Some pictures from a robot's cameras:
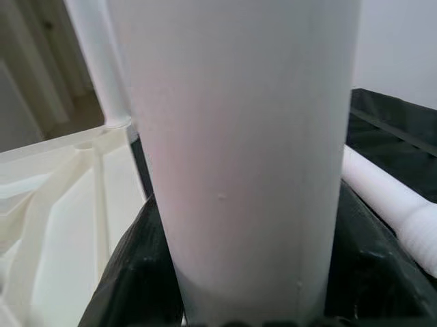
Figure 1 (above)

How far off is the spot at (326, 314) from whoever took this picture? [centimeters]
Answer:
approximately 6.3 centimeters
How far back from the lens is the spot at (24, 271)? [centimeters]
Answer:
approximately 23.5 centimeters
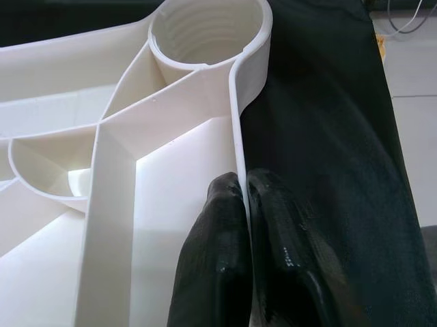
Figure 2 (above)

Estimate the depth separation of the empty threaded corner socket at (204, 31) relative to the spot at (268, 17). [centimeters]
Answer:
approximately 2.6 centimeters
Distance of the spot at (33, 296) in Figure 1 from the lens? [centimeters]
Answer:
approximately 21.1 centimeters
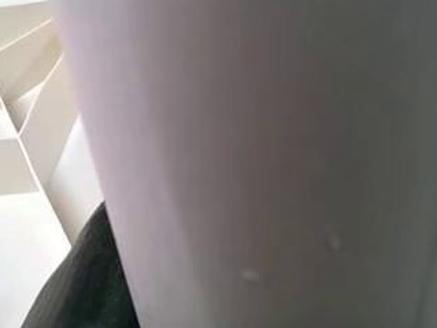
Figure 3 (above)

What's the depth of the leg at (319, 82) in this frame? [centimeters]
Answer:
approximately 5.1 centimeters
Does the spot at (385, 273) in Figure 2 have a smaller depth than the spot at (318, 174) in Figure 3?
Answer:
nope
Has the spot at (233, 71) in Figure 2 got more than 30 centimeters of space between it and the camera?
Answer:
nope
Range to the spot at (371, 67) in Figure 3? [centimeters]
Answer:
approximately 5.0 centimeters
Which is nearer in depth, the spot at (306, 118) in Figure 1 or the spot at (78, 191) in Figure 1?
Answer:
the spot at (306, 118) in Figure 1
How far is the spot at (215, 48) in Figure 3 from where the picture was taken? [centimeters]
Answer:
approximately 5.0 centimeters
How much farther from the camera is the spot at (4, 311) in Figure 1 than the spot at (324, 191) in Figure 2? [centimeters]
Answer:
7.3 centimeters
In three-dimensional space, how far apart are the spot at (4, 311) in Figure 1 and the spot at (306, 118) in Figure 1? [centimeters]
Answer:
approximately 25.6 centimeters
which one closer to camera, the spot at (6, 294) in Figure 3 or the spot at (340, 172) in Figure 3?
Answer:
the spot at (340, 172) in Figure 3
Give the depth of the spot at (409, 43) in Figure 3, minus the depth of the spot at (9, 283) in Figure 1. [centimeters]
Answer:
-17.7 centimeters
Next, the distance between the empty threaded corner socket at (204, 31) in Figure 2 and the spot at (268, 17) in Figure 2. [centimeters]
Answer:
approximately 4.3 centimeters
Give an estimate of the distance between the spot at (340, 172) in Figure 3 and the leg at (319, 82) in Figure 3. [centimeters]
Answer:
approximately 1.0 centimeters
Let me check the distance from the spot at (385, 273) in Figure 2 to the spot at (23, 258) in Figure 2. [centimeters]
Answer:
approximately 17.3 centimeters
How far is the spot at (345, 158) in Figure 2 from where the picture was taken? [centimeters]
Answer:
approximately 13.2 centimeters
